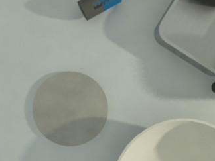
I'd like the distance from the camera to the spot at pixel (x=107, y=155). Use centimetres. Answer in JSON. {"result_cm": 34.2}
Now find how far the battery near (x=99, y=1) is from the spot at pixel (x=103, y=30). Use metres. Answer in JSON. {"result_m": 0.040}
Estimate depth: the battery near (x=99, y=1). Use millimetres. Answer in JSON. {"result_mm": 316}
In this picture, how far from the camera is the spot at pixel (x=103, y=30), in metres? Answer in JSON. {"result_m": 0.342}
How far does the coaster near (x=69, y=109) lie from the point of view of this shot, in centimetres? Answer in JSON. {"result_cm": 33.6}
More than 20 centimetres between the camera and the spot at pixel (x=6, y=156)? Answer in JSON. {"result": true}
